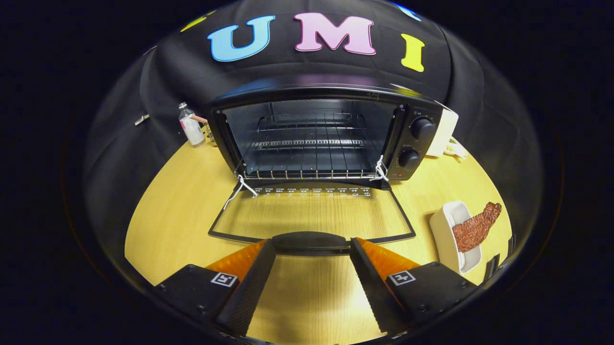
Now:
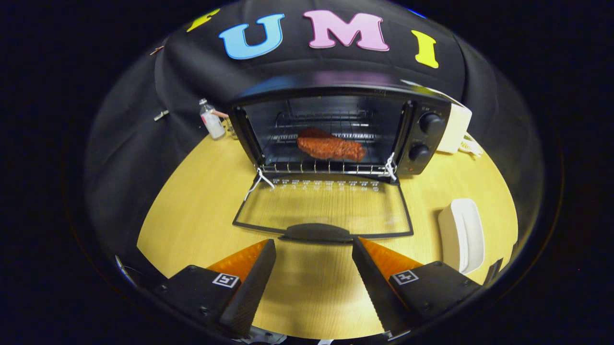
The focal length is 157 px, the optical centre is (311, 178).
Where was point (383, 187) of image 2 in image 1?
[373, 193]
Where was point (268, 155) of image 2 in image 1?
[250, 164]
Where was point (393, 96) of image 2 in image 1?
[385, 100]
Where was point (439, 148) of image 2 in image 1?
[428, 153]
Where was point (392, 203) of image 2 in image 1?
[383, 208]
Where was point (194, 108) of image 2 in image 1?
[174, 112]
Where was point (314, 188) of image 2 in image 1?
[301, 196]
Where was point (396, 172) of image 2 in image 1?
[387, 176]
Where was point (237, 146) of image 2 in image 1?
[216, 154]
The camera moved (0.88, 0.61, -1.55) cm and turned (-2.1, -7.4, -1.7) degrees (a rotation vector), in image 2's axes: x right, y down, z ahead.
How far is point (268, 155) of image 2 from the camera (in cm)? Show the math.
Same point in image 1: (250, 164)
Lens distortion: small
Corrected for the turn = (250, 164) rotated by (2.1, 7.4, 1.7) degrees = (273, 157)
Parallax in x = 273 − 268 = 5 px, too small to triangulate
Depth by eye ≈ 30.7 cm
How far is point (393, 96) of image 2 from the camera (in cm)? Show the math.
Same point in image 1: (385, 100)
Lens distortion: too large to triangulate
Depth by eye ≈ 14.8 cm
